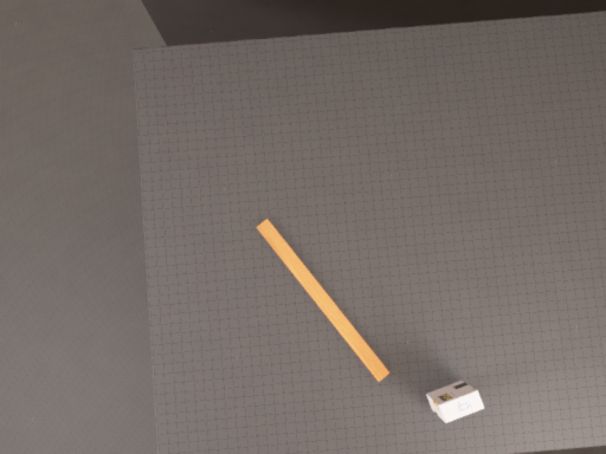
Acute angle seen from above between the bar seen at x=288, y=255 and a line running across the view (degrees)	52°
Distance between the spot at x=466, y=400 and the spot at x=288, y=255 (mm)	299 millimeters
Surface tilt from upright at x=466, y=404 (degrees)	90°
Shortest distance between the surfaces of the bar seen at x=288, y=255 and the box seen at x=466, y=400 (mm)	57 millimeters
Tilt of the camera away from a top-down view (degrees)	5°
